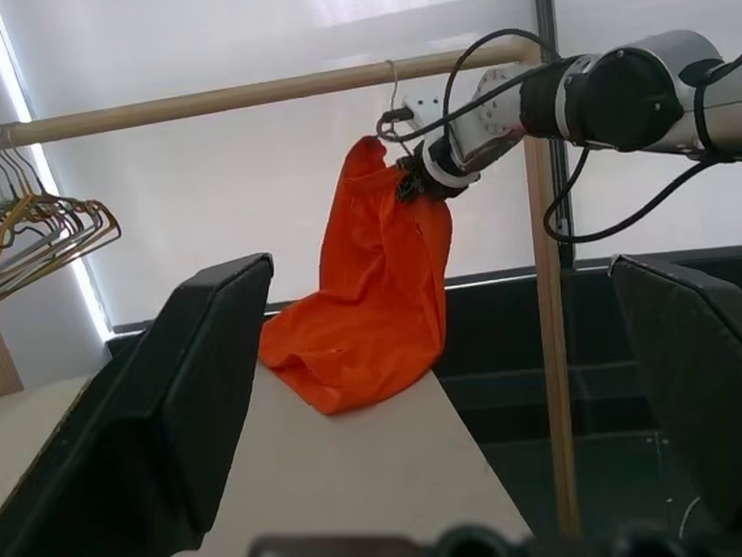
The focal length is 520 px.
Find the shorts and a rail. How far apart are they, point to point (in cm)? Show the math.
Shorts: at (368, 290), depth ~ 67.0 cm
Rail: at (237, 95), depth ~ 66.6 cm
Offset in the image plane ~ 30.4 cm
Depth offset = 67.0 - 66.6 = 0.4 cm
Total distance = sqrt(offset in the image plane**2 + depth offset**2) = sqrt(30.4**2 + 0.4**2) = 30.4 cm
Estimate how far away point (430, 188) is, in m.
0.569
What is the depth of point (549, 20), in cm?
108.0
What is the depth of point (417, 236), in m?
0.607
